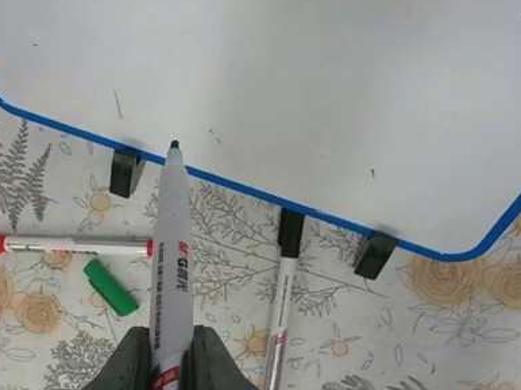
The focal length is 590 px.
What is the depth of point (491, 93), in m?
0.246
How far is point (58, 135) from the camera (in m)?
0.373
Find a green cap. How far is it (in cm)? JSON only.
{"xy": [103, 281], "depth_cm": 36.5}
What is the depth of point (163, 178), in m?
0.165
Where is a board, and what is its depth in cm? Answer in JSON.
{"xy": [377, 78], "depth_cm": 25.9}
